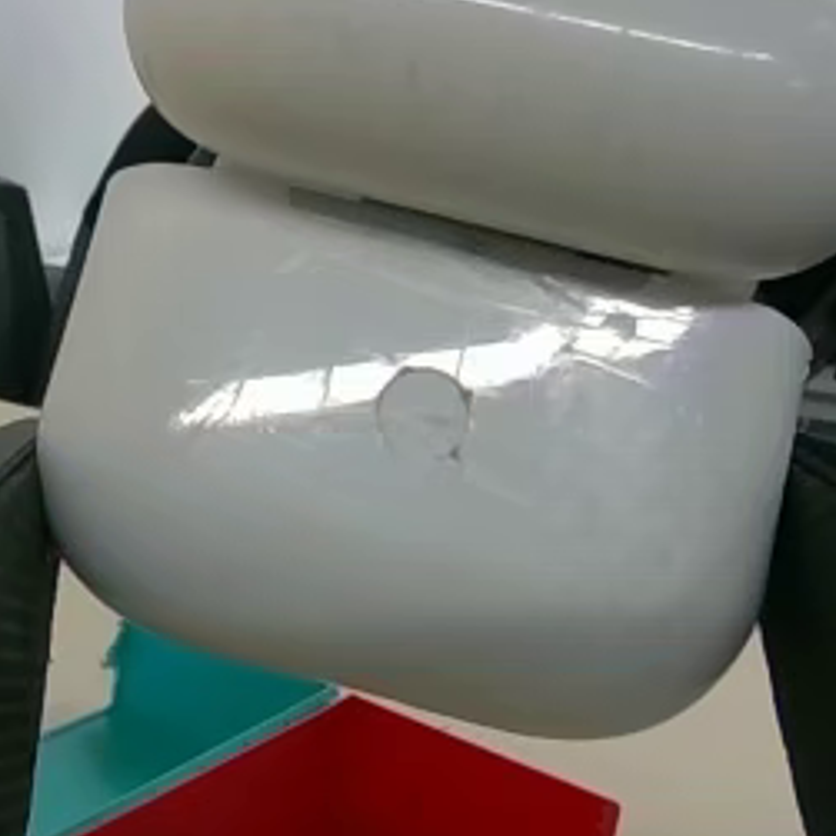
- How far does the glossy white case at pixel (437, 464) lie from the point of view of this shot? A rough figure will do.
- Approximately 9 centimeters.
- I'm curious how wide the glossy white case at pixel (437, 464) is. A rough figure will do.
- Approximately 3 centimeters.
